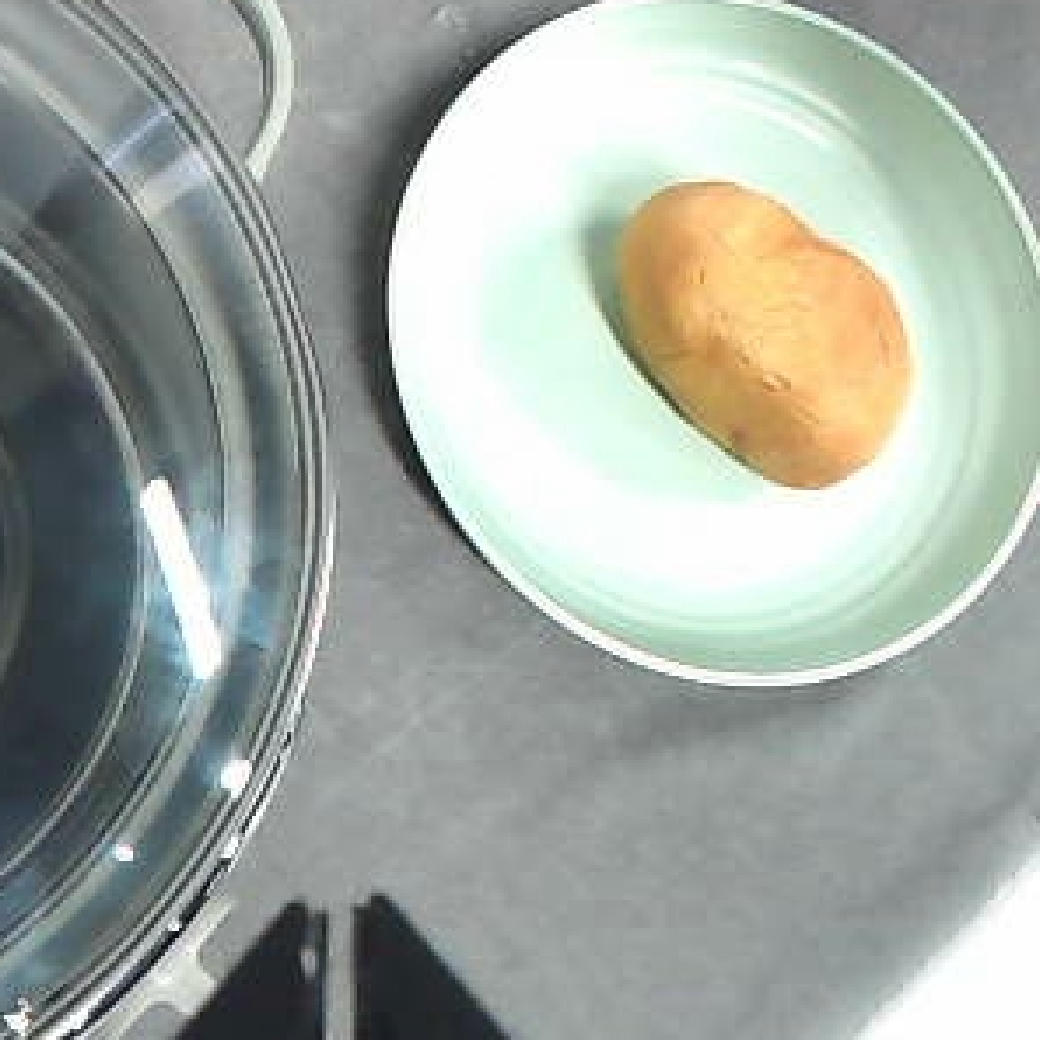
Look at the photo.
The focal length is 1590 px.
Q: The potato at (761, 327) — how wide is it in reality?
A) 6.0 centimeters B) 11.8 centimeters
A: A)
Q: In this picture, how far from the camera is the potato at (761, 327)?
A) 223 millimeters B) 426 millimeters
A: B)
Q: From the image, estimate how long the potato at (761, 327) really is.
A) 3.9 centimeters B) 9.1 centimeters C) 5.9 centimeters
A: B)
